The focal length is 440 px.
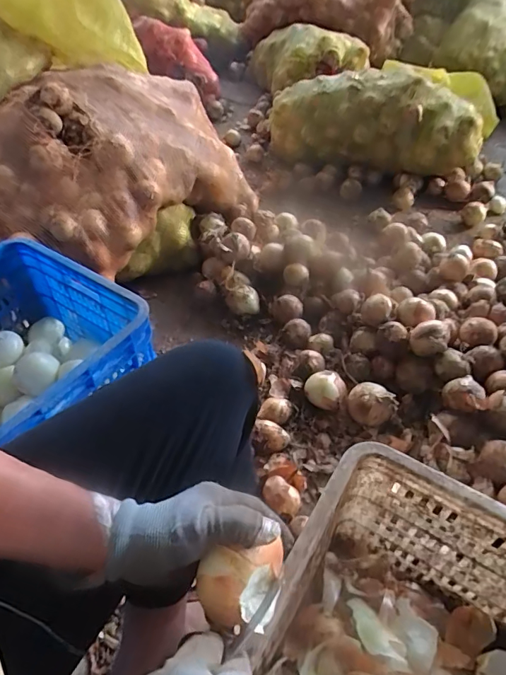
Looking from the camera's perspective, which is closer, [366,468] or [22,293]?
[366,468]

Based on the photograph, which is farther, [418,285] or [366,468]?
[418,285]

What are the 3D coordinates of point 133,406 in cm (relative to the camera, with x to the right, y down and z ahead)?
(-12.6, 7.3, 47.0)

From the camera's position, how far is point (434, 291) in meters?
1.05

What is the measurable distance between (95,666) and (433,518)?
1.644ft

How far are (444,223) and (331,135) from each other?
0.50 meters

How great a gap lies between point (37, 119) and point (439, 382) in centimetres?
103.5

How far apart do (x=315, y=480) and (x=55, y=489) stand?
1.748ft

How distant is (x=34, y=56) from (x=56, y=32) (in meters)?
0.09

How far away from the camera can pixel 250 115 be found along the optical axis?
77.60 inches

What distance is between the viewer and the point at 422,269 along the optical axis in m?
1.14

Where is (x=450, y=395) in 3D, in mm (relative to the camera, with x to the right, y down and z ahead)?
(363, 107, 814)

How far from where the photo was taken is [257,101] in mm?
2189

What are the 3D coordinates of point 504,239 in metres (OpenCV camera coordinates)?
(0.735, -0.286, 1.296)

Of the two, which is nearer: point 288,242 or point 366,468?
point 366,468

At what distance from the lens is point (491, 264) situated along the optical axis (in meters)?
1.13

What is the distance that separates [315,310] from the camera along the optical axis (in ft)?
3.42

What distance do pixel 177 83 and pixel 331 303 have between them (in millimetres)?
775

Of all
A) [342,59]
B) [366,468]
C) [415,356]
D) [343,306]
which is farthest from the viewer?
[342,59]

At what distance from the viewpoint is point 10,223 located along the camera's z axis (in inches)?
36.39

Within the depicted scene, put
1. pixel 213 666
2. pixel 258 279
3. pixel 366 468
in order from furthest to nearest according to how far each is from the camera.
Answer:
pixel 258 279 > pixel 366 468 > pixel 213 666

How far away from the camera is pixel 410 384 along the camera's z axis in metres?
0.91

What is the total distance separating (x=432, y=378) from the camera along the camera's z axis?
0.89m
